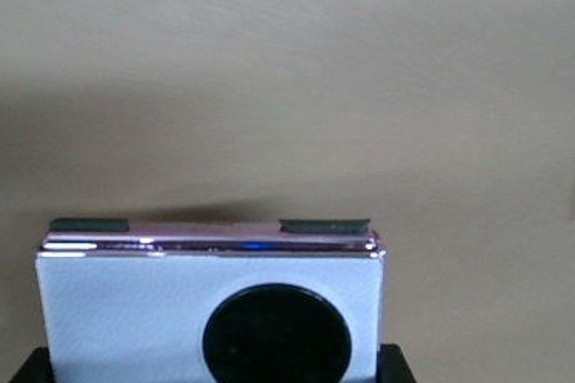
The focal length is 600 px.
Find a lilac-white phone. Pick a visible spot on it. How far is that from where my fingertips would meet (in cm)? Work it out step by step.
Where the fingertips would meet: pixel (219, 364), depth ≈ 16.4 cm
Lilac-white phone: pixel (208, 354), depth ≈ 13.2 cm
Forward = object depth − fingertip depth = 13.2 − 16.4 = -3.2 cm
Right of the fingertips ≈ 0.0 cm
Down from the fingertips ≈ -1.4 cm
Total distance = √(forward² + right² + down²) = √((-3.2)² + 0.0² + (-1.4)²) = 3.5 cm
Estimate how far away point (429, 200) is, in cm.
20.6
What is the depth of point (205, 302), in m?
0.129
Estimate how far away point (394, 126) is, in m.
0.198
